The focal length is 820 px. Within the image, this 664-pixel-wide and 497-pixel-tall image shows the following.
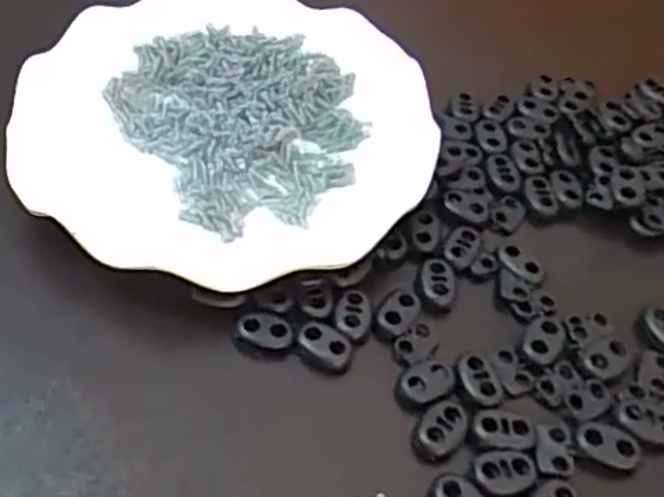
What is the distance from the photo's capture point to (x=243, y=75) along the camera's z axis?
38.4 centimetres

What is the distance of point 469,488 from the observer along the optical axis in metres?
0.288

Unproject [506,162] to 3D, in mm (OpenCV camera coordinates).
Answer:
(77, -40, 382)

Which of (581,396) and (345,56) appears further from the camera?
(345,56)

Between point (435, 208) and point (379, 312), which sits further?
point (435, 208)

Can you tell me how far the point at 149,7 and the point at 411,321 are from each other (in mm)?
204

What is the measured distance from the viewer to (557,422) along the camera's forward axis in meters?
0.311

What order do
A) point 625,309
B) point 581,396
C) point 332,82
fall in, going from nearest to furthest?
point 581,396
point 625,309
point 332,82

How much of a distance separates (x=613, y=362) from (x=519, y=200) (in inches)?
3.15

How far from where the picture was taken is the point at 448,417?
302 millimetres

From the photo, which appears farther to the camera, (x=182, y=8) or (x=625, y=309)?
(x=182, y=8)

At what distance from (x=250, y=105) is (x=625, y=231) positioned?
17.0 centimetres

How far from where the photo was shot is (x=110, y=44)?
380mm

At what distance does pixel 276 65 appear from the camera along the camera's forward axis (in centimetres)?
39.1

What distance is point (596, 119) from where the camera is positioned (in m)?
0.404

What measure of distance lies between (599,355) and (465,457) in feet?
0.224

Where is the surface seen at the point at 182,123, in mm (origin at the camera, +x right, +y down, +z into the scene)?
(-68, -57, 367)

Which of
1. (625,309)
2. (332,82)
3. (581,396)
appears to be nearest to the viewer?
(581,396)

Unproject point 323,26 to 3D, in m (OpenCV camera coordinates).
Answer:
(-0.004, -0.111, 0.405)

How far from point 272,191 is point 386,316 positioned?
75mm

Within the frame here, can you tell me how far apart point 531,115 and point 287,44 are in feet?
0.400

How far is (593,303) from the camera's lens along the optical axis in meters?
0.346

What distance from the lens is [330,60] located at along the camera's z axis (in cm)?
39.5
